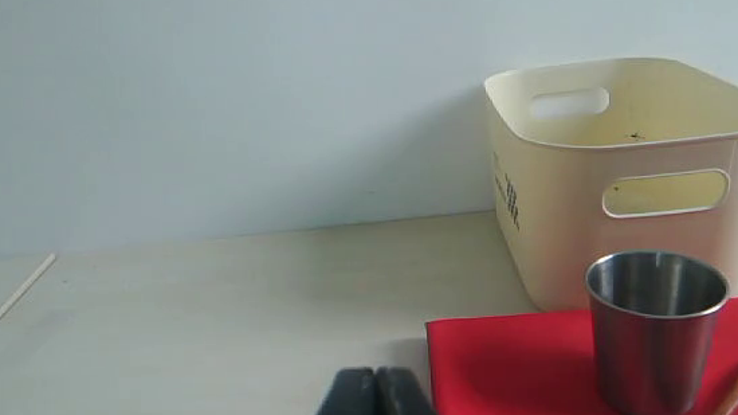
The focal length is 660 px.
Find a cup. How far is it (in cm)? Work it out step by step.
Position in the image: (655, 300)
Endpoints: (617, 408), (668, 251)
Apparent size = √((668 - 617)² + (408 - 251)²) = 165 px
Real size ≈ 9.6 cm
Depth = focal length × real size / apparent size = 660 × 9.6 / 165 = 38.4 cm
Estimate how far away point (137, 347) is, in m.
0.527
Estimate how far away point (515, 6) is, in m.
0.589
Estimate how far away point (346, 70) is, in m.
0.613
